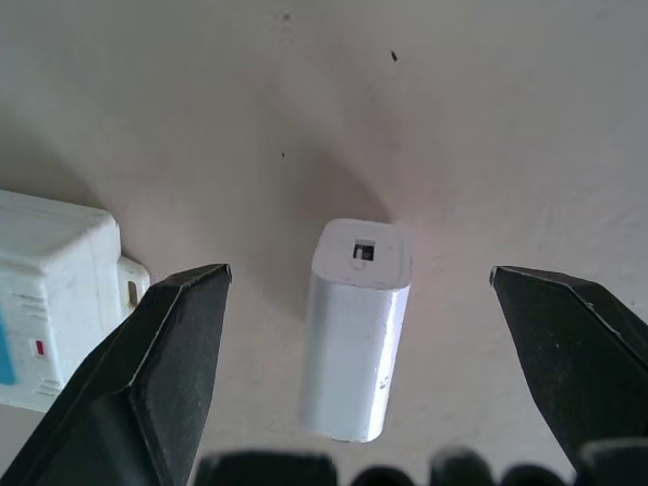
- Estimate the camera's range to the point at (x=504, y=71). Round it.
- It's 0.11 meters away.
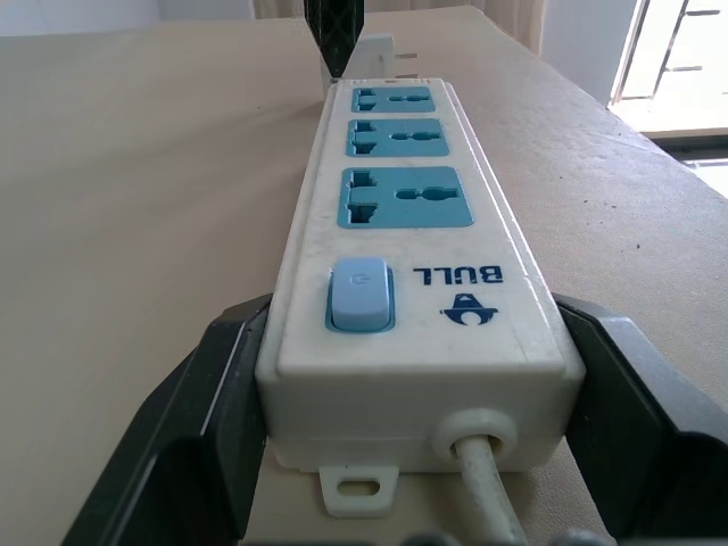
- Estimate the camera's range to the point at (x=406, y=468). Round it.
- It's 0.09 meters away.
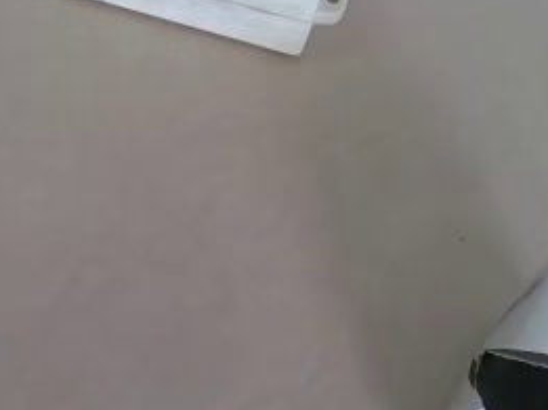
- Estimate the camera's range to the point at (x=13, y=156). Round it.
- It's 0.22 meters away.
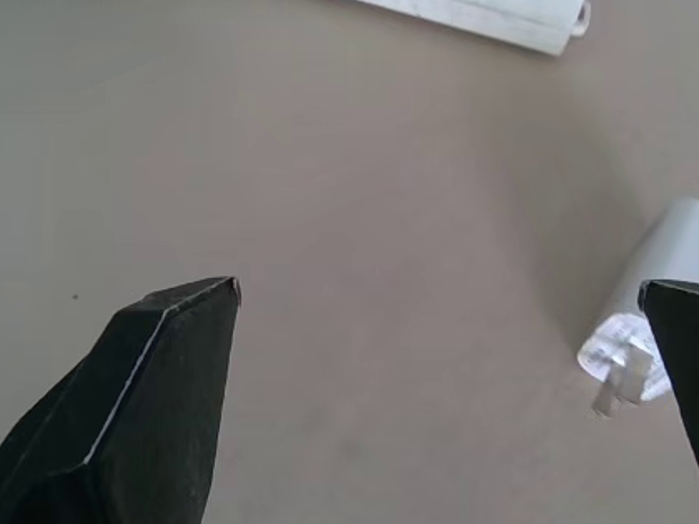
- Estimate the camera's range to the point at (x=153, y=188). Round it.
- It's 0.23 meters away.
